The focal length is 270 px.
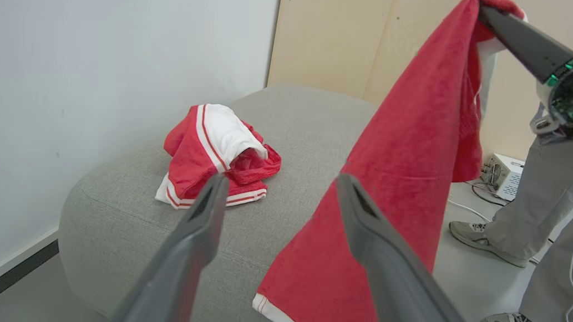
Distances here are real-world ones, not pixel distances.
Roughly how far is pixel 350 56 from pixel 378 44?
0.477 ft

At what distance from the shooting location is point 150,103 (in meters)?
0.798

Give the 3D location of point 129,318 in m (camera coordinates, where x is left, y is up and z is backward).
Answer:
(0.033, -0.033, -0.054)

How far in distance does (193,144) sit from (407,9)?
1.348 m

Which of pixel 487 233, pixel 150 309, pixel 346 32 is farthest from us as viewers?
pixel 346 32

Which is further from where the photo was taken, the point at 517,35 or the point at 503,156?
the point at 503,156

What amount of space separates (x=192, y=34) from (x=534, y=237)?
4.219 ft

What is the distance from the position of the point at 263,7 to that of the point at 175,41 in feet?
2.188

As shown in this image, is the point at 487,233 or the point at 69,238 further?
the point at 487,233

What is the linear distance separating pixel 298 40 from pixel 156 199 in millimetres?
1253

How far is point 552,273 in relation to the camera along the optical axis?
61.3cm

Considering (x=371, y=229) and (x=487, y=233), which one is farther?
(x=487, y=233)

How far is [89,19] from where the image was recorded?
0.550 meters

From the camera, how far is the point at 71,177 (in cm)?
62.0

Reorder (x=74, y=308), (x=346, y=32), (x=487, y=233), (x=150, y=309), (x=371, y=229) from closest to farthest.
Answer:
1. (x=150, y=309)
2. (x=371, y=229)
3. (x=74, y=308)
4. (x=487, y=233)
5. (x=346, y=32)

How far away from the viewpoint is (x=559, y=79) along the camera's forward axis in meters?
0.178

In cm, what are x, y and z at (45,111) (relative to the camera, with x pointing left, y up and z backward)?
(49.6, 10.3, -51.8)

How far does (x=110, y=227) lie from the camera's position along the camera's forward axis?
0.375 metres

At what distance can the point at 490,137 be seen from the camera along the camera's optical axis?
4.788ft

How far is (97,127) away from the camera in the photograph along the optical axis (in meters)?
0.650

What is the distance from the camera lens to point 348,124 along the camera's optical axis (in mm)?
745

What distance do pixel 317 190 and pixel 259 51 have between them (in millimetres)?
1164

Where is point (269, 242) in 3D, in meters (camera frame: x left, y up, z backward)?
(0.023, -0.111, -0.366)
